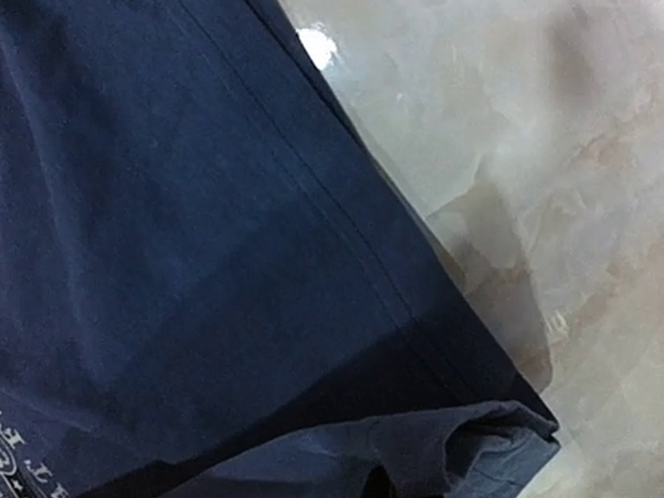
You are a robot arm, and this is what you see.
The nearer to the camera, of the point at (x=81, y=432) and the point at (x=442, y=384), is the point at (x=442, y=384).
The nearer to the camera, of the point at (x=661, y=392) and the point at (x=621, y=105), is the point at (x=621, y=105).
In this image, the depth of the point at (x=89, y=124) is roughly 17.2 centimetres.
Relative to the camera, the point at (x=227, y=69) sits at a depth of 15.9 centimetres.
